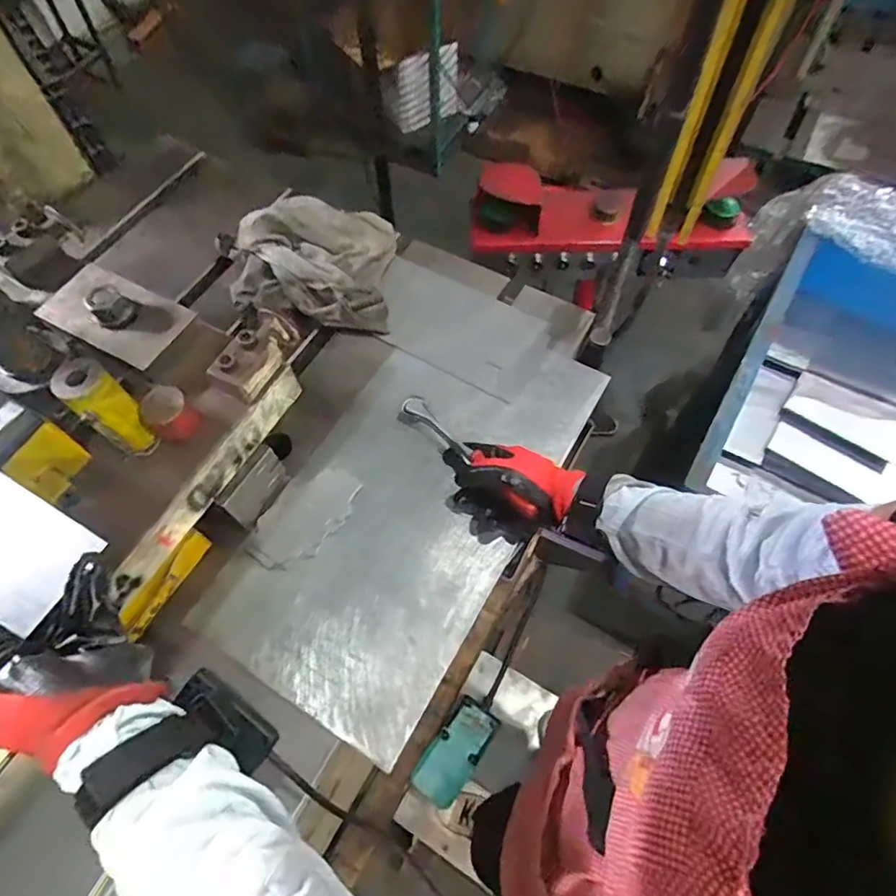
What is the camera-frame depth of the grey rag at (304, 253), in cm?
76.2
